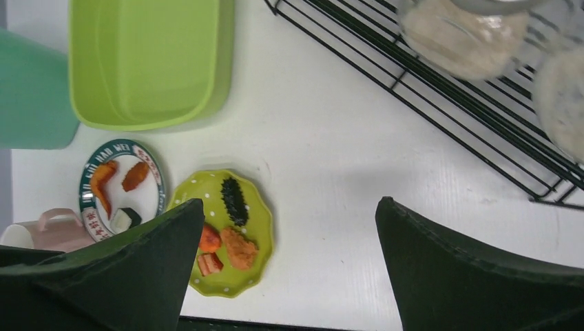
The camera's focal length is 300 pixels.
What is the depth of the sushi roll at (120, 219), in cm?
49.7
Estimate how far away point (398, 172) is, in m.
0.390
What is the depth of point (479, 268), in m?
0.069
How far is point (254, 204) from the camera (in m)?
0.445
